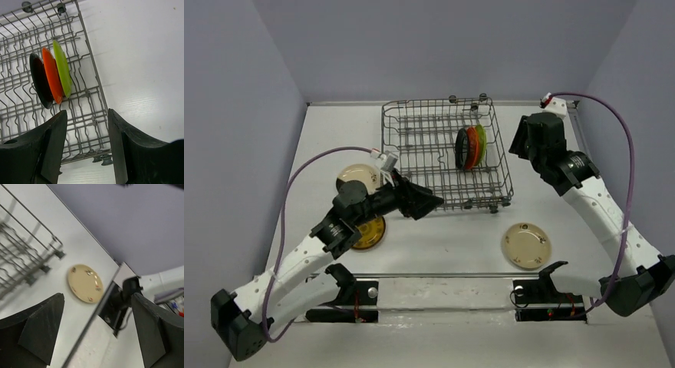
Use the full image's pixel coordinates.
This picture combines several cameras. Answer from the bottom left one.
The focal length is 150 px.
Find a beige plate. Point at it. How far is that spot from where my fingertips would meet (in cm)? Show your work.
Where the fingertips would meet: pixel (96, 294), depth ≈ 14.9 cm
Beige plate: pixel (85, 283), depth ≈ 53.9 cm
Forward = object depth - fingertip depth = 53.9 - 14.9 = 39.0 cm
Right of the fingertips ≈ -5.6 cm
Down from the fingertips ≈ 0.3 cm
Straight-line distance = √(forward² + right² + down²) = √(39.0² + (-5.6)² + 0.3²) = 39.4 cm
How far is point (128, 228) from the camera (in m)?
0.712
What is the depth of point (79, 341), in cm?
41.8
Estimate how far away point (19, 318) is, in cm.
8.3
